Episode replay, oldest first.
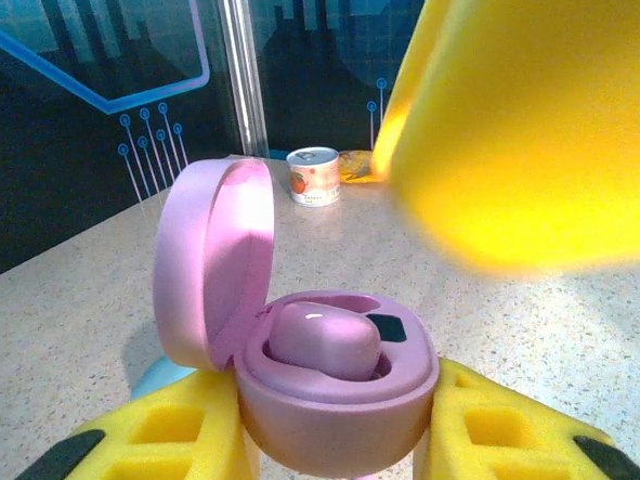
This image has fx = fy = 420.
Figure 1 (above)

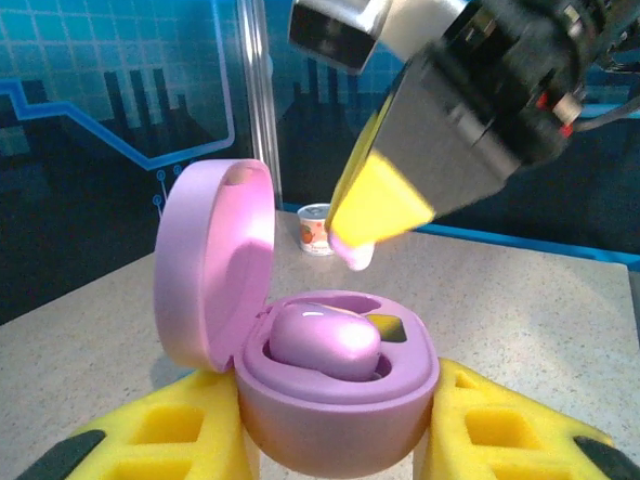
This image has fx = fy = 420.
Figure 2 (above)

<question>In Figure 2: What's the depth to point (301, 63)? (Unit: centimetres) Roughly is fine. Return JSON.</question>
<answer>{"estimate_cm": 82}</answer>
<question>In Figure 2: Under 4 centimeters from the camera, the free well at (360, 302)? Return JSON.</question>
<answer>{"estimate": false}</answer>
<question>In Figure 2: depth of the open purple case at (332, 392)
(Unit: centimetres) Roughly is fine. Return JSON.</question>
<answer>{"estimate_cm": 6}</answer>
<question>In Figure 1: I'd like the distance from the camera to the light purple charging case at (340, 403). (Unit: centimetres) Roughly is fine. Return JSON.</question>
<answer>{"estimate_cm": 7}</answer>
